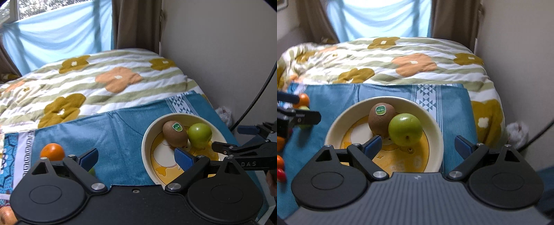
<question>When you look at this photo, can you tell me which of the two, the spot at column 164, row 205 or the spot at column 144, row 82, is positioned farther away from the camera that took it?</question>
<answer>Between the spot at column 164, row 205 and the spot at column 144, row 82, the one lying at greater depth is the spot at column 144, row 82.</answer>
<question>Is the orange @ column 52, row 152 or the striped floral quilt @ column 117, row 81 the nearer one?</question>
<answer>In the comparison between the orange @ column 52, row 152 and the striped floral quilt @ column 117, row 81, the closer to the camera is the orange.</answer>
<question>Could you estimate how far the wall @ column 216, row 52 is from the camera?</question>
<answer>The z-distance from the camera to the wall @ column 216, row 52 is 67.7cm.</answer>
